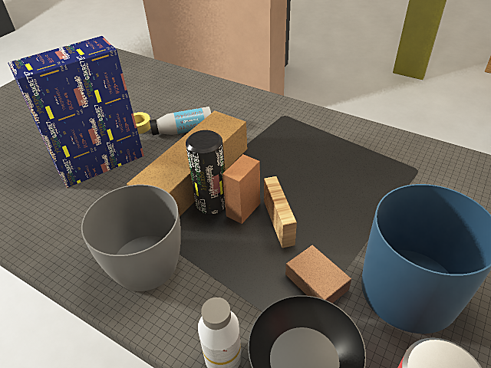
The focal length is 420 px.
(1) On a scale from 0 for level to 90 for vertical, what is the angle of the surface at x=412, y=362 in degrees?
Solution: 1
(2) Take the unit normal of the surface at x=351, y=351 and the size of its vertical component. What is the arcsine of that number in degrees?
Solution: 38
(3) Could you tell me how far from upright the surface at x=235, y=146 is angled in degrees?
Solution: 0
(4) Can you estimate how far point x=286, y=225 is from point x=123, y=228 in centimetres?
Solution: 23.8
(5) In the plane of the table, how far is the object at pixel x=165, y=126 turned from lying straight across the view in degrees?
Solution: 15
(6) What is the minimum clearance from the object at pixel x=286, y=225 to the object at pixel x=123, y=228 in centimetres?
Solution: 14.0
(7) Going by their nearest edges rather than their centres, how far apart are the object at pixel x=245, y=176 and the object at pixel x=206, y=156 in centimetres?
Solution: 1.0
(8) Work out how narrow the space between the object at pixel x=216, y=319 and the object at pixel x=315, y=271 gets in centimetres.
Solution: 11.4
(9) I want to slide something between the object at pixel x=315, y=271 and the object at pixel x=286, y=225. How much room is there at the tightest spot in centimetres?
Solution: 2.9
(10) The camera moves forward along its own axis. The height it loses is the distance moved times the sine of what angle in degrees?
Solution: 44
